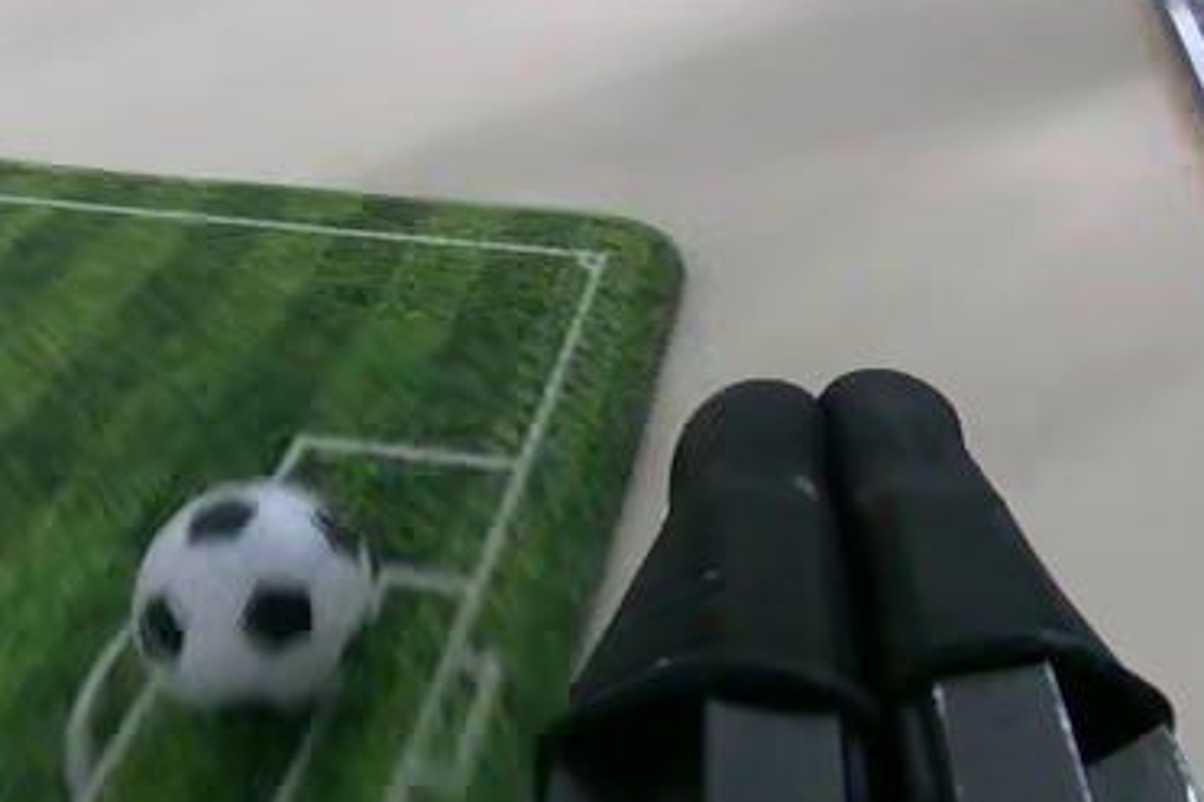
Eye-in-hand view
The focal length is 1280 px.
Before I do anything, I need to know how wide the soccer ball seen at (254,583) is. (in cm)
2.4 centimetres
